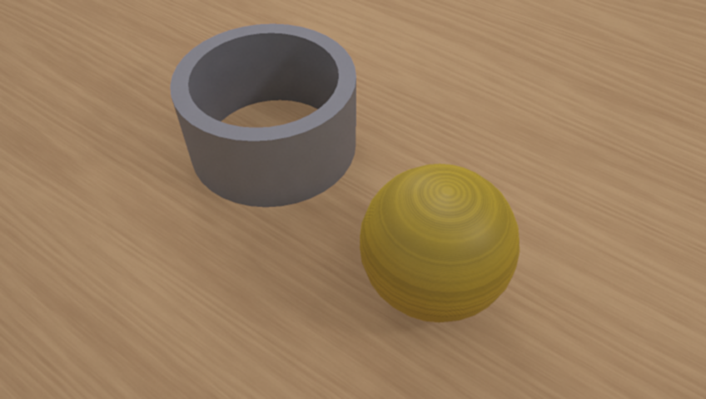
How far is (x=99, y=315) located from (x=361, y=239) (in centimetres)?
12.5

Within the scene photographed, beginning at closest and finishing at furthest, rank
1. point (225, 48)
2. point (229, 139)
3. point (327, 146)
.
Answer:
1. point (229, 139)
2. point (327, 146)
3. point (225, 48)

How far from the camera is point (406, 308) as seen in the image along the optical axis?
0.752 ft

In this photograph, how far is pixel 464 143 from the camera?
331 millimetres

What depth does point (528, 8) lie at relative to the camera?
1.379ft

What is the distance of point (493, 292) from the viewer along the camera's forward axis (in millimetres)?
224

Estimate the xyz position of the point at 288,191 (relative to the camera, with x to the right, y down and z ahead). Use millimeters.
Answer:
(-33, -4, 294)

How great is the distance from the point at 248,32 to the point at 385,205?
0.490 ft

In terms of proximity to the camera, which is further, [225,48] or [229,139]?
[225,48]

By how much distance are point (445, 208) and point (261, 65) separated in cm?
16.8

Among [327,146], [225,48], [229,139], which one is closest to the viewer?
[229,139]

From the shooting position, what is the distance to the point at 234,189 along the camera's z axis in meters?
0.294

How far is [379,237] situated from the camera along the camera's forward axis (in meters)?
0.225

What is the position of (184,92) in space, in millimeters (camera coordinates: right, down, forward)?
(-83, -53, 286)

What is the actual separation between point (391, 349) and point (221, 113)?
17.4 cm

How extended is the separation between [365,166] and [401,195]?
9.7 cm

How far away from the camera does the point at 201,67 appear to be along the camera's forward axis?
0.307m

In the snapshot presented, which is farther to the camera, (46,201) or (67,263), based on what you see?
(46,201)

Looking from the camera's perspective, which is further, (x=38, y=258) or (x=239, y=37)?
(x=239, y=37)

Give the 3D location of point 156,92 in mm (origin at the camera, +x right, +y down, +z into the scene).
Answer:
(-122, -66, 360)

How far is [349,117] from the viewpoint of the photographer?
0.292 metres

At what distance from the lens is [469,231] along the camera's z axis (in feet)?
0.701

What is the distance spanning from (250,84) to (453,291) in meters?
0.189
